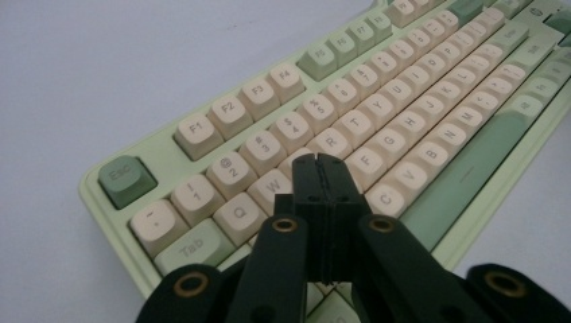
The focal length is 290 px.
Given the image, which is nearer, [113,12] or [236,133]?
[236,133]

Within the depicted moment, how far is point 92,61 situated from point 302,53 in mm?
163

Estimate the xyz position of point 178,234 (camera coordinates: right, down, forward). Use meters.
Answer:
(-0.044, 0.030, 0.119)

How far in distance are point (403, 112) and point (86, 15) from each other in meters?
0.276

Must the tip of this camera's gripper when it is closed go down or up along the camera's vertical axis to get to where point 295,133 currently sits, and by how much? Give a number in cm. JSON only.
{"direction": "up", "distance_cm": 2.1}

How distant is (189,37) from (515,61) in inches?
9.39

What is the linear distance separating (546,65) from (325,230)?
0.710ft

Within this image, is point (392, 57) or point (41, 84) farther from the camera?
point (41, 84)

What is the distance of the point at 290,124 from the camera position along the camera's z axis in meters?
0.147

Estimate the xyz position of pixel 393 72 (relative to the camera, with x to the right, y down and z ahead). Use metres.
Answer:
(0.065, -0.054, 0.176)

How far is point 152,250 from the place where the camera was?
0.115 meters

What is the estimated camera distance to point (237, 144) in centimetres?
14.5

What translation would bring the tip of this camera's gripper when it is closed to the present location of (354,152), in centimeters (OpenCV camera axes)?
(2.5, -1.2, 3.2)

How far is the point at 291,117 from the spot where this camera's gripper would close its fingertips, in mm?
46

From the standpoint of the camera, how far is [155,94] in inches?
8.02

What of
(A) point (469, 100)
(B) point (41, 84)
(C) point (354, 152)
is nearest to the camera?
(C) point (354, 152)

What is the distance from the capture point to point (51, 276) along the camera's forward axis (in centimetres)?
13.6

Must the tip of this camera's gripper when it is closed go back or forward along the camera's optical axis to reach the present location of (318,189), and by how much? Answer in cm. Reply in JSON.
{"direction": "back", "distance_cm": 3.3}

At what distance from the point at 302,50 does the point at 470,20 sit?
0.446ft

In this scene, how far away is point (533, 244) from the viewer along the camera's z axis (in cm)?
15.1

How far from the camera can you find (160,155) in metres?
0.140

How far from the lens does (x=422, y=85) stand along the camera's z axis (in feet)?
0.567

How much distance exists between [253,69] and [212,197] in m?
0.129

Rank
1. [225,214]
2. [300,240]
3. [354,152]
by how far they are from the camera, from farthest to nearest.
1. [354,152]
2. [225,214]
3. [300,240]

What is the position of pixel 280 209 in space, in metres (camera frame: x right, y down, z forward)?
(-0.001, 0.014, 0.084)

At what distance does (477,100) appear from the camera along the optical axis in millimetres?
168

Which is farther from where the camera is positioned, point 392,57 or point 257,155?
point 392,57
